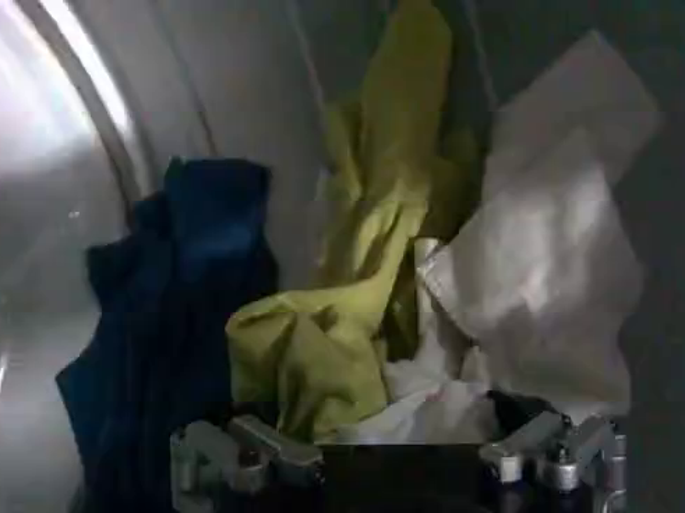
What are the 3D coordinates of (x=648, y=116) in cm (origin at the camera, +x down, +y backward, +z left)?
(-7.4, -23.6, -16.1)

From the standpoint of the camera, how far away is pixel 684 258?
0.23 m

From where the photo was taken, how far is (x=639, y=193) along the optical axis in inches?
9.42

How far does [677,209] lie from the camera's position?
23.1 cm

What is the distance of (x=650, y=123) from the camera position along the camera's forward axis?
9.27 inches

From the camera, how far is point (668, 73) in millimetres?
231

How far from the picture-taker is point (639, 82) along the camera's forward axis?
0.780 feet

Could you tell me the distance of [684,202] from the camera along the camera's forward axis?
0.23 metres

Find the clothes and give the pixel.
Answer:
(373, 301)

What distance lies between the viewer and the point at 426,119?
28.4 cm
